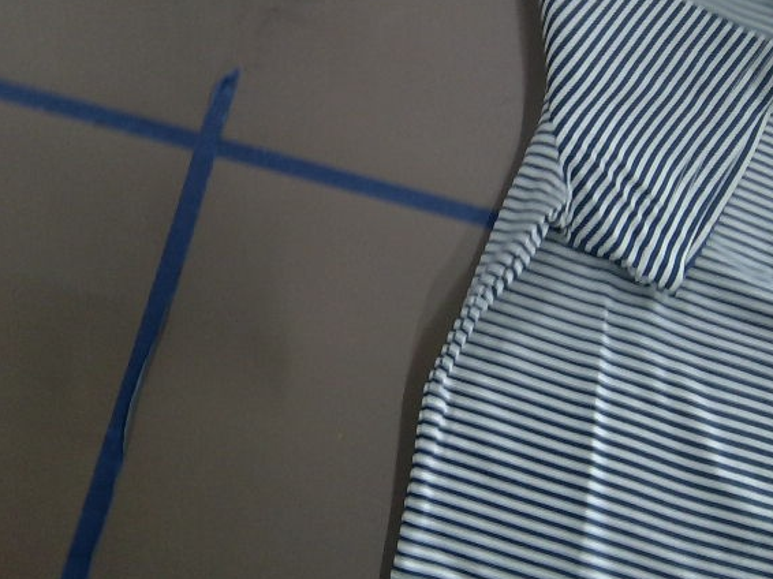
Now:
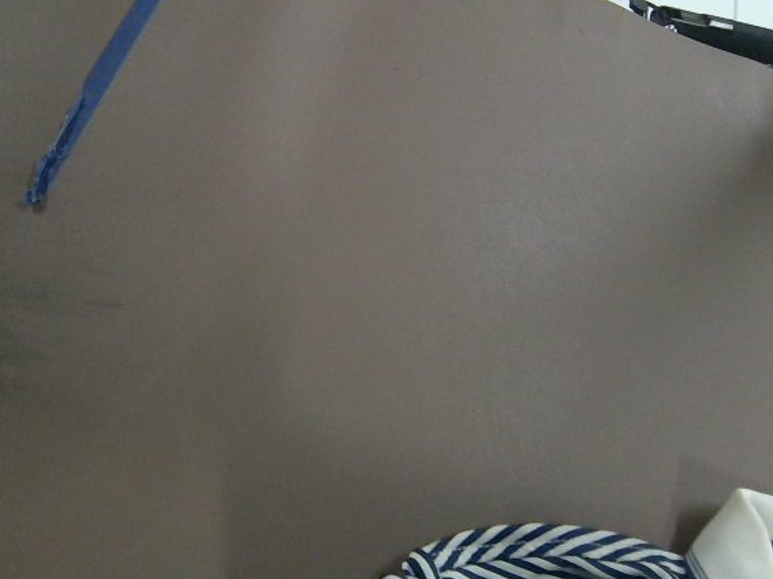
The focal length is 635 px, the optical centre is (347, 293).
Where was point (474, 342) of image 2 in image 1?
out of view
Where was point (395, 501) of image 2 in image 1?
out of view
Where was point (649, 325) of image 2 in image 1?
out of view
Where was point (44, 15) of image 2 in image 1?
out of view
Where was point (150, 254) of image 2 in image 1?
out of view
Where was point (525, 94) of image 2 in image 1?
out of view
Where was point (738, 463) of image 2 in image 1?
out of view
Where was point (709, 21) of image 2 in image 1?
out of view
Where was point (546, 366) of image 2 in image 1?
out of view
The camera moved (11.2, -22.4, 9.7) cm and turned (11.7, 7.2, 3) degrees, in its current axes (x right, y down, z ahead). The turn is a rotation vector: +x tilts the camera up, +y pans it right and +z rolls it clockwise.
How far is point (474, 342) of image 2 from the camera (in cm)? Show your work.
Match in image 1: out of view, so can't triangulate
Depth by eye: about 27.7 cm
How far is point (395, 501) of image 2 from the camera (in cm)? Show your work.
Match in image 1: out of view, so can't triangulate
Depth by eye: about 24.4 cm
